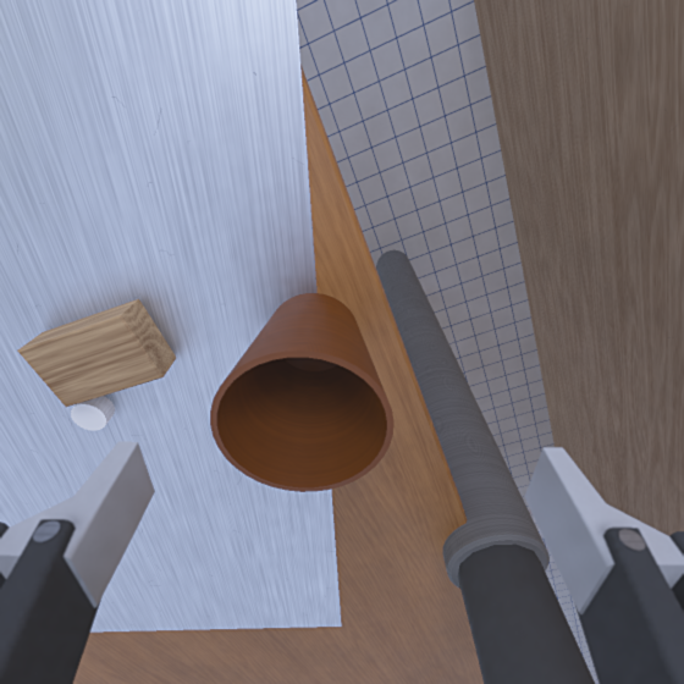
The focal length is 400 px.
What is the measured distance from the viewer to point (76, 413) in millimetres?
277

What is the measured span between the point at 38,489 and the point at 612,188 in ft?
2.460

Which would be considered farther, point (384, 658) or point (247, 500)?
point (384, 658)

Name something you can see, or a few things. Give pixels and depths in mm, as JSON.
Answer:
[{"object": "block", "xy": [100, 354], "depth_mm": 239}, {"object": "cup", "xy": [304, 401], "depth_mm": 248}, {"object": "cap", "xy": [93, 413], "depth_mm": 277}]

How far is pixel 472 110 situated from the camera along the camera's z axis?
894mm

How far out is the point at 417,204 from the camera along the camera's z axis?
993 millimetres

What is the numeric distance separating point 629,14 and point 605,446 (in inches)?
32.43

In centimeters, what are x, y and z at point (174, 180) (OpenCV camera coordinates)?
(-9.0, -8.7, 21.5)

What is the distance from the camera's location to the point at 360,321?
259 millimetres

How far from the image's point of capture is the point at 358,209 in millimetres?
998

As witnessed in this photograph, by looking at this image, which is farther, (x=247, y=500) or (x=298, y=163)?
(x=247, y=500)

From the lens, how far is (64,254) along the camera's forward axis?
0.771 feet

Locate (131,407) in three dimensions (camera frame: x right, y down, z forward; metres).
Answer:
(-0.153, 0.047, 0.291)

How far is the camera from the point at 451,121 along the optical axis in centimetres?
90.5

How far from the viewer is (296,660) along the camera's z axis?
0.481 metres

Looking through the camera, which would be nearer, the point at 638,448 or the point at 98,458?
the point at 98,458

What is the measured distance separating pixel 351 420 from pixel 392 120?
2.873 feet

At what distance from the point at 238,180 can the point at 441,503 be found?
0.296 meters
